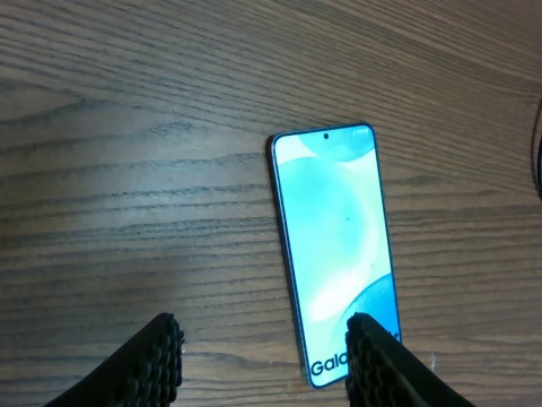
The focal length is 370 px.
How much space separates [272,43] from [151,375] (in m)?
0.199

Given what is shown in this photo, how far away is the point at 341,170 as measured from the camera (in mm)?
232

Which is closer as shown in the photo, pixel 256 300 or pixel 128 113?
pixel 128 113

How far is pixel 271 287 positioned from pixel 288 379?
6.0cm

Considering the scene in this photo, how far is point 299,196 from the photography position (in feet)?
0.725

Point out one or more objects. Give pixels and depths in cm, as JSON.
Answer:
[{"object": "phone", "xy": [331, 236], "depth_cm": 23.0}]

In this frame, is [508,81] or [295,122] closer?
[295,122]

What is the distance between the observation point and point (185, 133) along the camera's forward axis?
7.85 inches

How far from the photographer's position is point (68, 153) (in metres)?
0.174

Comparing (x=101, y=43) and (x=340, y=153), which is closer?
(x=101, y=43)

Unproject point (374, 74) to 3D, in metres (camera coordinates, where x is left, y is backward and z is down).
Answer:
(-0.071, -0.255, -0.089)

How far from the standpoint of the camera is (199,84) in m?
0.202

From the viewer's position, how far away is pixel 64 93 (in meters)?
0.173

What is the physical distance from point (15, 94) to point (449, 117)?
28.5 cm

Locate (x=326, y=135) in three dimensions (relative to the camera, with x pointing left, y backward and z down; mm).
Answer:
(-34, -227, -42)

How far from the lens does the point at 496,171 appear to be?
0.311m

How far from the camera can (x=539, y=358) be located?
1.115ft

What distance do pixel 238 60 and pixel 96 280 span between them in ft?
0.472
